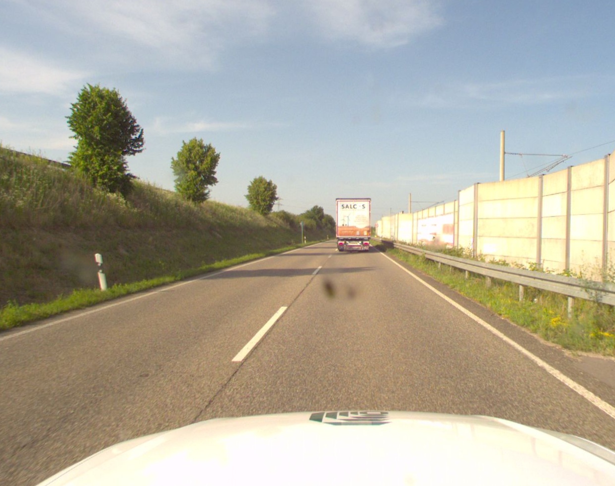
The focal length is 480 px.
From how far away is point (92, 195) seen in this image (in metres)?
24.3

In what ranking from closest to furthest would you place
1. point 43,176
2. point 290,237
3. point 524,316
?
point 524,316, point 43,176, point 290,237

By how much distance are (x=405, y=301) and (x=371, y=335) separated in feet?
11.6

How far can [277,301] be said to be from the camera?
1071cm

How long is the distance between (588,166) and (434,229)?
1378 inches

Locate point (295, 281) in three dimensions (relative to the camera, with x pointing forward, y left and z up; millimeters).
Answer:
(14899, 302, -1156)

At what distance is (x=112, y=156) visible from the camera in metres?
26.3

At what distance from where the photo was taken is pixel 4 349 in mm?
6390

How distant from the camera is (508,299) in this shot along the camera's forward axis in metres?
10.0

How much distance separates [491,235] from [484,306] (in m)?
17.7

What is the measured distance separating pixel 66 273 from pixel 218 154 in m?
28.5

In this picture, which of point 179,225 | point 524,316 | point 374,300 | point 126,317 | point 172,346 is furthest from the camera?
point 179,225

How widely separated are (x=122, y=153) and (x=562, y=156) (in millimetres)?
26379

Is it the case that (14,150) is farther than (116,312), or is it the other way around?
(14,150)

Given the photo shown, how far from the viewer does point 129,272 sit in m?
18.1

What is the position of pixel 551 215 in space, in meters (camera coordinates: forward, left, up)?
(21.18, -11.19, 1.22)

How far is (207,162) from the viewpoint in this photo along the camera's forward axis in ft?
137

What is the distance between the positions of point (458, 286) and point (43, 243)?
1304 centimetres

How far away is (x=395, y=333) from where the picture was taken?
7.08m

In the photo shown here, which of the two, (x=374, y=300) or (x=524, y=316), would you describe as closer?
(x=524, y=316)

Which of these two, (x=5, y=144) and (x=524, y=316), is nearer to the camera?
(x=524, y=316)

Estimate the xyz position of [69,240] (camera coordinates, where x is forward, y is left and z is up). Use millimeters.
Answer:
(17825, 8375, 119)

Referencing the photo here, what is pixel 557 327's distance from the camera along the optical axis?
23.3 ft
